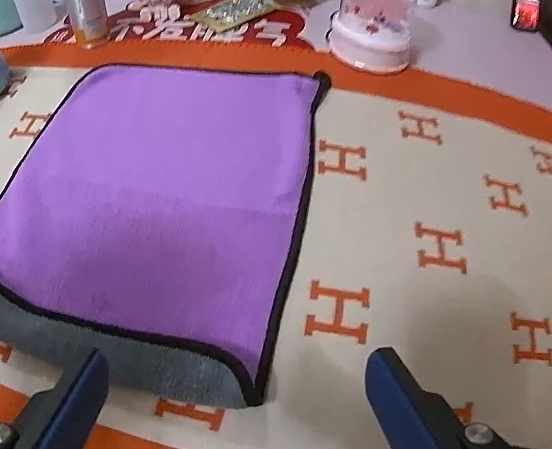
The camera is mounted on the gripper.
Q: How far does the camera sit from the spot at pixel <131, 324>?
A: Seen from the camera, the spot at pixel <131, 324> lies at a depth of 267 mm.
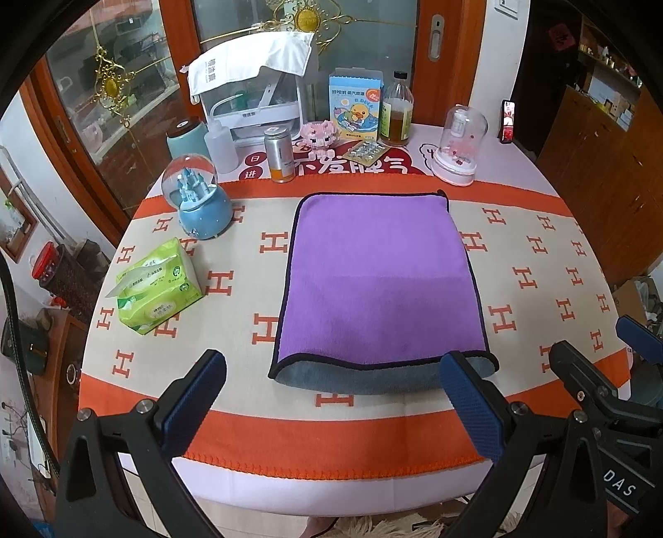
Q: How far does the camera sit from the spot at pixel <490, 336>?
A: Seen from the camera, the spot at pixel <490, 336> lies at a depth of 313 mm.
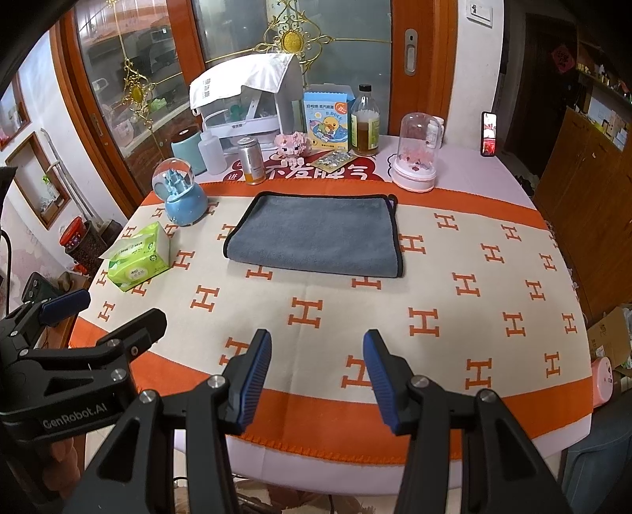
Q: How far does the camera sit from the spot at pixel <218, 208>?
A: Seen from the camera, the spot at pixel <218, 208> lies at a depth of 505 mm.
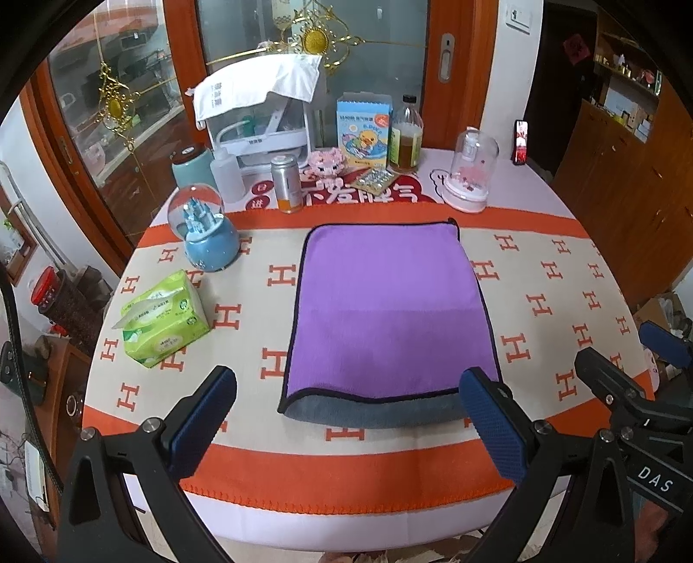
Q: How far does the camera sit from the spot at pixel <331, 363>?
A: Seen from the camera, the spot at pixel <331, 363> lies at a depth of 334 mm.
